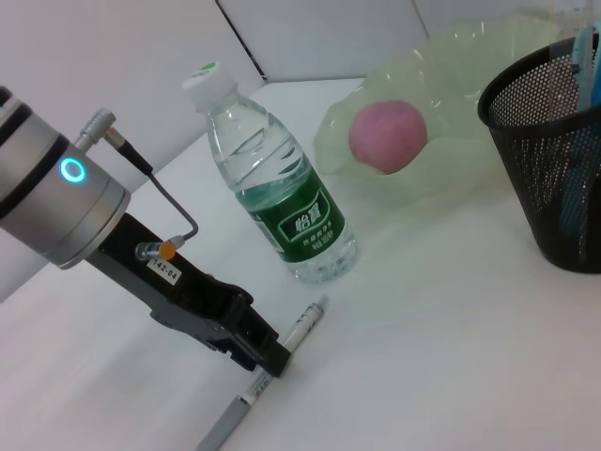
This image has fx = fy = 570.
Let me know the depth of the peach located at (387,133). 468 mm
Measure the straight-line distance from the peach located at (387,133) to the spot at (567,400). 259 mm
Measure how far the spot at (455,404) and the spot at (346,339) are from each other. 97 mm
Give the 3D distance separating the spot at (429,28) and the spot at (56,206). 444 mm
